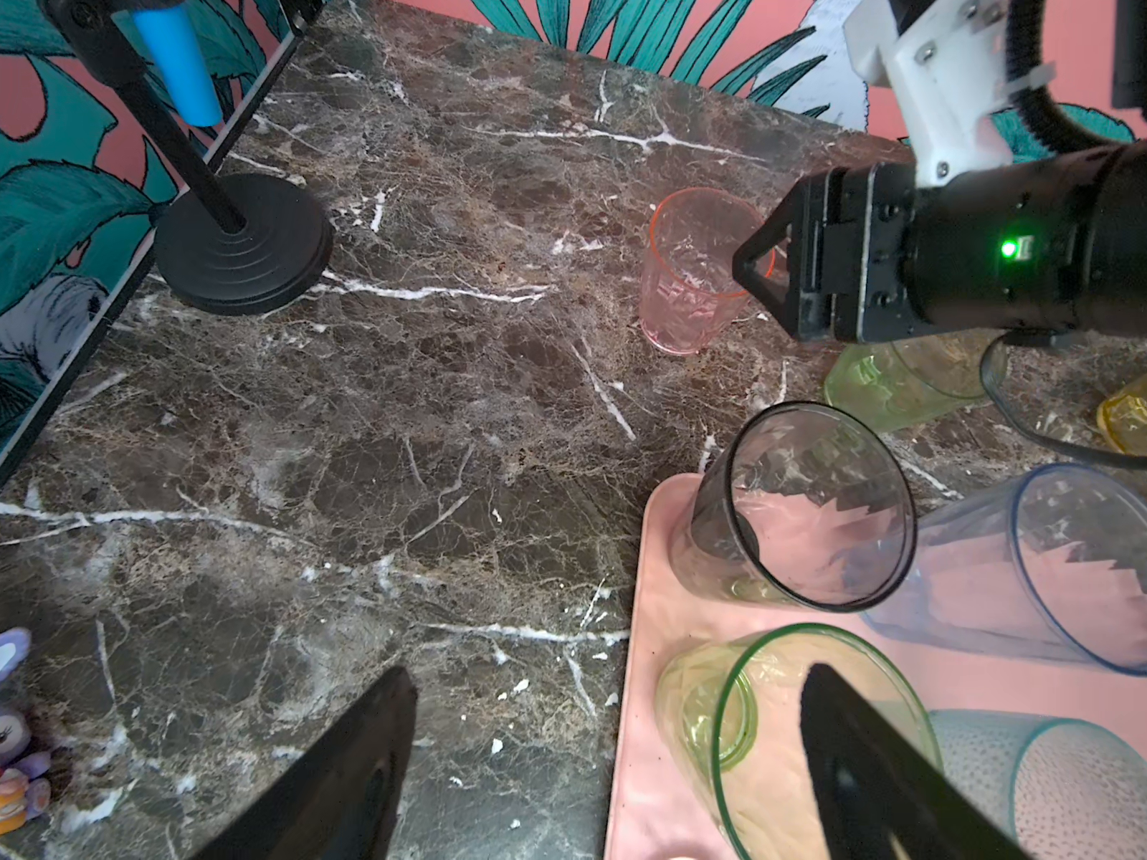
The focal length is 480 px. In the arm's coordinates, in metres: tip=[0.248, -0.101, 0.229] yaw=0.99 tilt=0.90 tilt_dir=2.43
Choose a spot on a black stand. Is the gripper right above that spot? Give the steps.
Black stand: pixel (246, 237)
Spot straight below the gripper: (539, 665)
Gap right in the image ≈ -0.222 m
Gap up in the image ≈ 0.261 m
Image right, in the arm's axes = (cos(yaw), sin(yaw)) = (cos(0.99), sin(0.99)) = (0.549, 0.836)
Image up, in the arm's axes = (-sin(yaw), cos(yaw)) = (-0.836, 0.549)
Move = gap right × image right + gap up × image up = -0.222 × (0.549, 0.836) + 0.261 × (-0.836, 0.549) = (-0.340, -0.042) m
New position = tip + move = (0.248, -0.101) + (-0.340, -0.042) = (-0.092, -0.143) m
Length of the move = √((-0.340)² + (-0.042)²) = 0.343 m
Lined up (within 0.02 m)? 0.343 ≥ 0.02, so no
